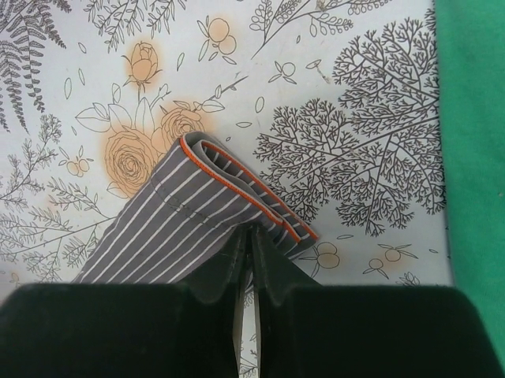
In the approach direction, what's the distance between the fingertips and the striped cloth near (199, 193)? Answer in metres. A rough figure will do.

0.01

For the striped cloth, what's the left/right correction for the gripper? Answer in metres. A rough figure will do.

0.02 to the left

